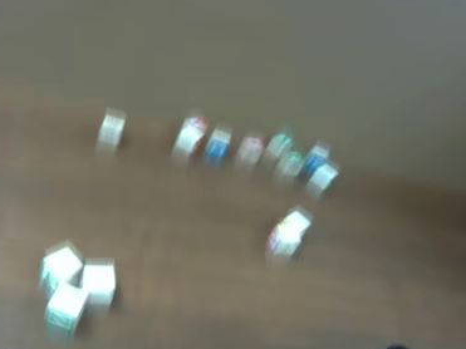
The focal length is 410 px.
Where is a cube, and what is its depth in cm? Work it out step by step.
Location: (99, 283)
Endpoints: (82, 283), (116, 283)
Size in pixels = 116 - 82 = 34 px
Actual size ≈ 3.3 cm
Distance from the camera = focal length × actual size / size in pixels = 410 × 3.3 / 34 = 39.8 cm
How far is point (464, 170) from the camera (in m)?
0.840
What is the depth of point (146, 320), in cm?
42.8
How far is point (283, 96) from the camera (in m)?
0.697
